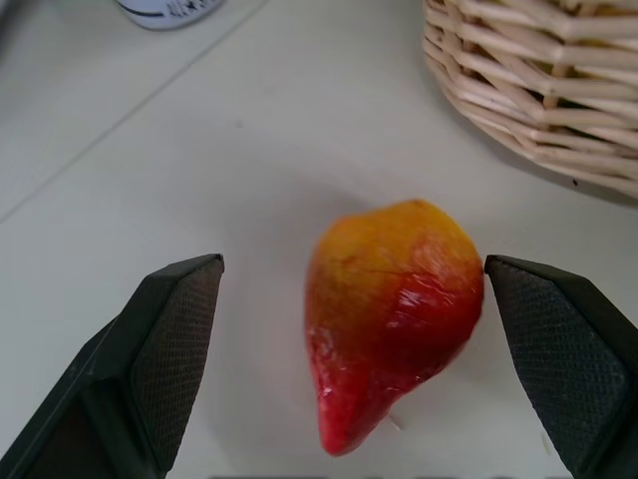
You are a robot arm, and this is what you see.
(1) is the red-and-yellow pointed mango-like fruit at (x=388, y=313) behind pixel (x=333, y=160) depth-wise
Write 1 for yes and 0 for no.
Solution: 0
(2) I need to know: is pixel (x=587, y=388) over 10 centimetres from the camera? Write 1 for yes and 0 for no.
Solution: 0
